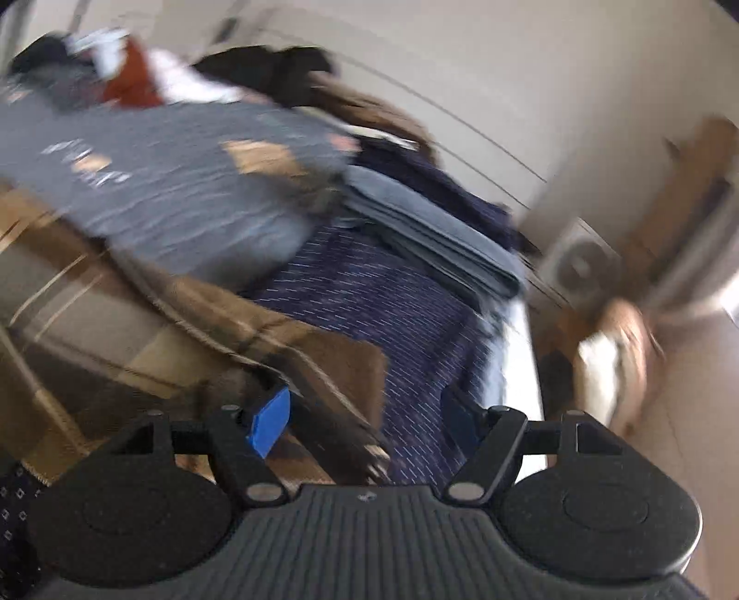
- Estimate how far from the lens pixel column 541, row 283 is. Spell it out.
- One hundred thirty-seven centimetres
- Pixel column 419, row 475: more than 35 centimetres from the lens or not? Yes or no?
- No
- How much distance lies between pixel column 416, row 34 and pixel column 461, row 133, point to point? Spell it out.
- Fifty-seven centimetres
